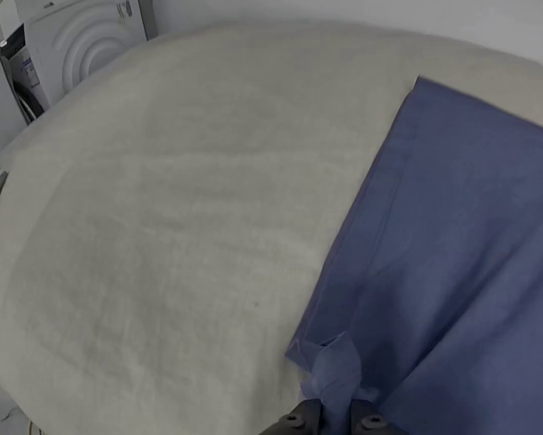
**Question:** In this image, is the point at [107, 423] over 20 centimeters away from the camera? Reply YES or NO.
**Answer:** NO

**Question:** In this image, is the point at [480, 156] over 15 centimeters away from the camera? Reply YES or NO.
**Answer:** YES

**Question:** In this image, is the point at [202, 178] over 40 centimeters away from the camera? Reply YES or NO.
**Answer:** NO

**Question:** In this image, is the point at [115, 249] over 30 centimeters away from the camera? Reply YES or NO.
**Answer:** NO

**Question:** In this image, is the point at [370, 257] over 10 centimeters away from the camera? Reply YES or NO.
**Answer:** YES

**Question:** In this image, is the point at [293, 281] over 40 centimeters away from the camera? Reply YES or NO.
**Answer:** NO

